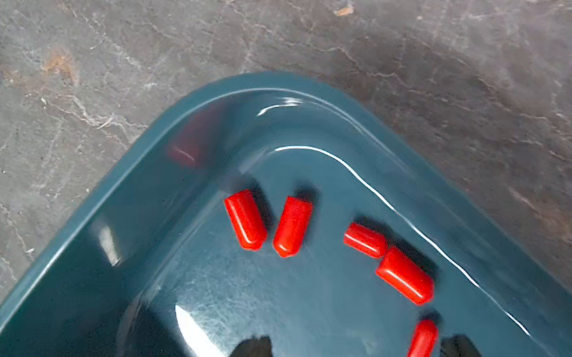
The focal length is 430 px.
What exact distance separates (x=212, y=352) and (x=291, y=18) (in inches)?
5.63

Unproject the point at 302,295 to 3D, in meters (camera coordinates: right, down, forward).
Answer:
(0.009, 0.047, 0.195)

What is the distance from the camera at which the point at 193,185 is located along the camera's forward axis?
187 millimetres

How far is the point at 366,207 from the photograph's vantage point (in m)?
0.187

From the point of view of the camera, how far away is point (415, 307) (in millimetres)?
183

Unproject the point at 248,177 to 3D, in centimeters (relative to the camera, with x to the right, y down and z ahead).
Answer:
(-1.5, -0.1, 19.8)

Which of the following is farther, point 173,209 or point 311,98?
point 173,209

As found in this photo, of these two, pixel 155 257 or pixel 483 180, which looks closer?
pixel 483 180

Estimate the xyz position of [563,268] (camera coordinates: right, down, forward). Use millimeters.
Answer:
(119, 36, 172)

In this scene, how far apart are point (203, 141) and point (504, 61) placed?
0.434 ft

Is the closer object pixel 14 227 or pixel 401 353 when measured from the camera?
pixel 401 353

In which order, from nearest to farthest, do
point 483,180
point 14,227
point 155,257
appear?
point 483,180
point 155,257
point 14,227

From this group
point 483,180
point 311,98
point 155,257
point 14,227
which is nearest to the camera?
point 311,98

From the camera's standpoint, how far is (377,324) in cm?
18.7

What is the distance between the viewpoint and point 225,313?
202 millimetres

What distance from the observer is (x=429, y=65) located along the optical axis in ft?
0.603

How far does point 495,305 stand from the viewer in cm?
17.5

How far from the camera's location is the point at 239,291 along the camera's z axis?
0.201 meters

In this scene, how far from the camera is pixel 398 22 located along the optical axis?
187 millimetres

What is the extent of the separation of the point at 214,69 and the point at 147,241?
77mm

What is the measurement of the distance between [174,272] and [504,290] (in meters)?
0.142

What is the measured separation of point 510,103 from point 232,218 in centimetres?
13.0

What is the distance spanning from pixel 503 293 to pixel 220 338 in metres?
0.122
